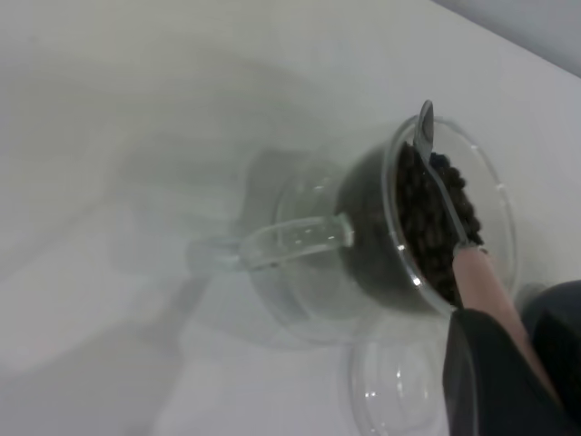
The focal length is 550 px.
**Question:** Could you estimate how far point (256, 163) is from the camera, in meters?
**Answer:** 0.271 m.

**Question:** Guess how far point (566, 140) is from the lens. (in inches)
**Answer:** 19.9 in.

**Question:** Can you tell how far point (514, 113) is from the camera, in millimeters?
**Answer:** 453 mm.

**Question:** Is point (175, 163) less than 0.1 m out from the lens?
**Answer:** No.

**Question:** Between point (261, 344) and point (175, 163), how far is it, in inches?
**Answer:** 3.5 in.

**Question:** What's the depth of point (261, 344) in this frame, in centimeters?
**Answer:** 24.6 cm.

